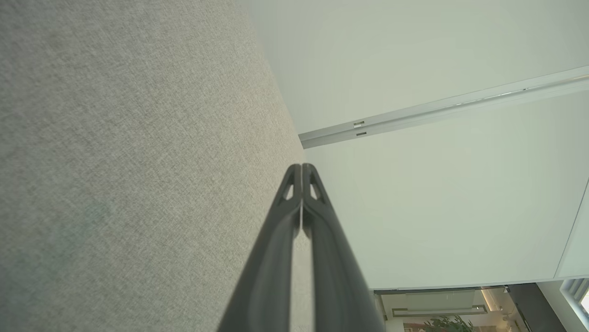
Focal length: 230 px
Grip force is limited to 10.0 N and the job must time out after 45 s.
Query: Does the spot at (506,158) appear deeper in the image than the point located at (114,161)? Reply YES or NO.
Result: YES
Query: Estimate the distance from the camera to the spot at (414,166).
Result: around 0.772 meters
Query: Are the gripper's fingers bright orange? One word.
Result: Grey
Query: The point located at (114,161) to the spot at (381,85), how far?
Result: around 0.660 meters
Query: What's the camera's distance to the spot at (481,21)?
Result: around 0.503 meters
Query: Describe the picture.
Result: A dark grey two-fingered gripper points toward a flat grey surface beside large white panels, with a plant visible in an opening at the lower right.
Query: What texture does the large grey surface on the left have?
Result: Fine, fabric-like speckle
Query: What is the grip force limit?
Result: 10.0 N
